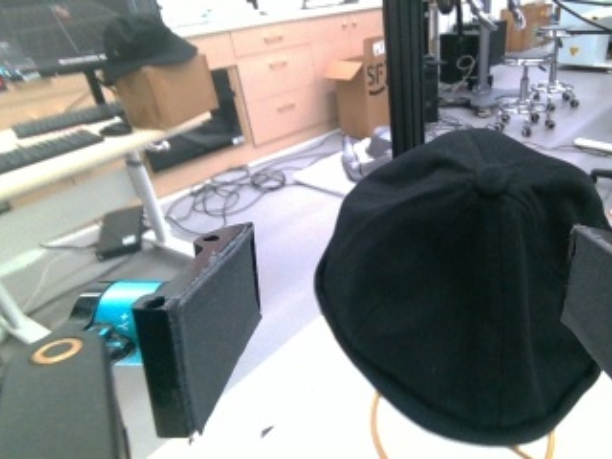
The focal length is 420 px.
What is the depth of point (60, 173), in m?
1.060
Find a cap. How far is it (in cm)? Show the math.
Pixel: (461, 287)
Endpoints: (418, 424), (525, 148)
Span in pixels = √((525 − 418)² + (424 − 148)²) = 296 px
Actual span ≈ 15.6 cm
Distance from the camera = focal length × actual span ÷ span in pixels = 420 × 15.6 ÷ 296 = 22.1 cm
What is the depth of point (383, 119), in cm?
285.0
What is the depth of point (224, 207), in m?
2.226
